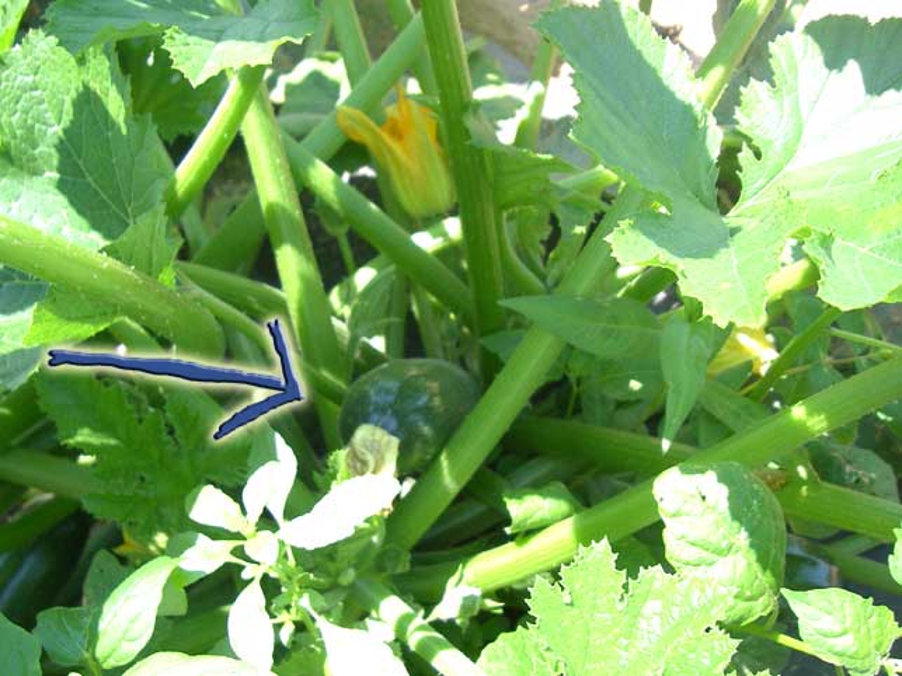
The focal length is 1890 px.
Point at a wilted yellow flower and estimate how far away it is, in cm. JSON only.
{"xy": [406, 153], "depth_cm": 131.3}
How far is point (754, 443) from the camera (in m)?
1.031
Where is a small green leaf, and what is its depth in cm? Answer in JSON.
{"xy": [724, 533], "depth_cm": 97.9}
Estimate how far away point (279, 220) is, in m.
1.211
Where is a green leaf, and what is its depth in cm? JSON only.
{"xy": [623, 622], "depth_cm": 92.8}
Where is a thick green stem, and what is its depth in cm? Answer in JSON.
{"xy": [292, 251], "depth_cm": 121.5}
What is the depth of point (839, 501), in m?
1.089
